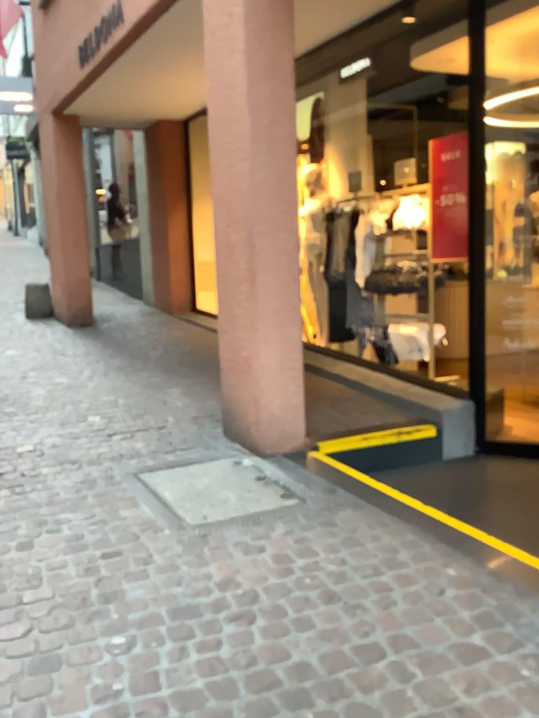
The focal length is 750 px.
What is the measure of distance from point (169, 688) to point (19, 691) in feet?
1.33

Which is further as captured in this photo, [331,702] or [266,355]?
[266,355]

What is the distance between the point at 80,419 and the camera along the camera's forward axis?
4581 mm

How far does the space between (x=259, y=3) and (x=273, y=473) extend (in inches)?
91.3

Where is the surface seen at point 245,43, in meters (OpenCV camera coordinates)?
(-0.12, -1.56, 3.71)

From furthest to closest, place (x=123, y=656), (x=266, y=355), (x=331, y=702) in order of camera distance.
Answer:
(x=266, y=355) > (x=123, y=656) > (x=331, y=702)

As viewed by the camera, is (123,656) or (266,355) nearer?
(123,656)

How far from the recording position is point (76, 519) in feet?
10.3

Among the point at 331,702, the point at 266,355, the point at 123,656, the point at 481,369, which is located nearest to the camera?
the point at 331,702

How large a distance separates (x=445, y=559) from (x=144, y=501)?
1.35 m

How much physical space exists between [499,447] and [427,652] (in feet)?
8.75

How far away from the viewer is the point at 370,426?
458cm

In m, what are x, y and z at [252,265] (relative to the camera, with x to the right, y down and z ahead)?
(-0.09, -0.48, 3.82)

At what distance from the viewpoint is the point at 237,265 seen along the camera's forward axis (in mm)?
3831

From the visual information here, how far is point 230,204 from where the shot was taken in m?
3.82

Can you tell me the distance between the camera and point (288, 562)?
273 cm

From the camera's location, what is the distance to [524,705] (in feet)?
6.31

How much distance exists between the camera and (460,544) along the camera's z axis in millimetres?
2828

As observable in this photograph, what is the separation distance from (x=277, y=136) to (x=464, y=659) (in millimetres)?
2608

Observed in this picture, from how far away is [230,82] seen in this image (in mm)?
3848

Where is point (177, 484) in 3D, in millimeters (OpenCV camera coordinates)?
(-441, 595, 3570)

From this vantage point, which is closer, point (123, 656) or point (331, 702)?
point (331, 702)

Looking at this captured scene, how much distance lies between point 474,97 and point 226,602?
3287mm
